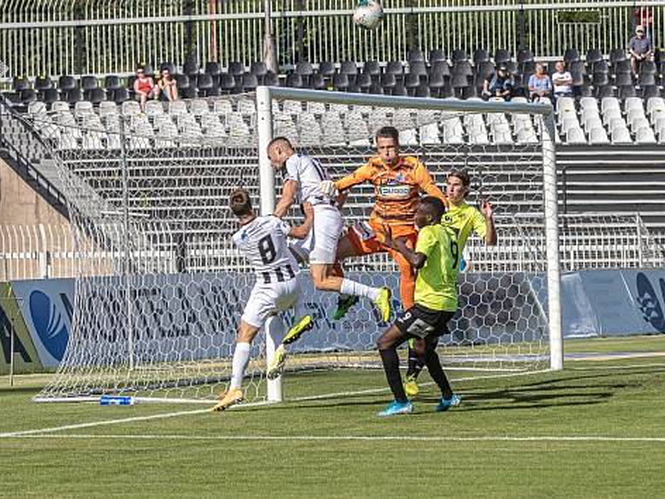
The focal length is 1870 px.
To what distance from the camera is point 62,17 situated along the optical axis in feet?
168

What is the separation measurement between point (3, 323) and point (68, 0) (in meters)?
30.9

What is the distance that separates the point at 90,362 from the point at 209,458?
25.3 ft

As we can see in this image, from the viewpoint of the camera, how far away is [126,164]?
2463 cm

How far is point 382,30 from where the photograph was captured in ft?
165

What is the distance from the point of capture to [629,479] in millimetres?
10599

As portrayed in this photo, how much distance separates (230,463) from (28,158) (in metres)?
24.8

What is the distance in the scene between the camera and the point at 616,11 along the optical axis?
5020 cm

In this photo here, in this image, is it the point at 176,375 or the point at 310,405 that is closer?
the point at 310,405

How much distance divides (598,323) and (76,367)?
13.2 metres

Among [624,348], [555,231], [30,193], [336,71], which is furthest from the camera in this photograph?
[336,71]

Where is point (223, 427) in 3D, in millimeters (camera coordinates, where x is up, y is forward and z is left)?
(-1363, 14315, 835)

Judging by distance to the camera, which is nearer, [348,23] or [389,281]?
[389,281]

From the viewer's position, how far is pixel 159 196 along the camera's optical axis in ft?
82.2

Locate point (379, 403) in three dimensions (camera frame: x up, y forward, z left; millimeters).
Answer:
(-1345, 16293, -411)

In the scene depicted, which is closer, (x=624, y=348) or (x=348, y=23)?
(x=624, y=348)

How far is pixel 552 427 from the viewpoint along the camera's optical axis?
44.8 ft

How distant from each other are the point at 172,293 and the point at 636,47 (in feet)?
81.4

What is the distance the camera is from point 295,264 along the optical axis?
52.0 feet

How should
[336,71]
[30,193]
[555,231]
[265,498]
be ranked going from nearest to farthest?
[265,498] → [555,231] → [30,193] → [336,71]

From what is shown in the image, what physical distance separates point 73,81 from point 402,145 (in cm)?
1871

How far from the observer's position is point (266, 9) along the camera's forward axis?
152 ft

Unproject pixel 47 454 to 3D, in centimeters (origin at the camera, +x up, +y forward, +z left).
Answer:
(-138, 1262, 192)
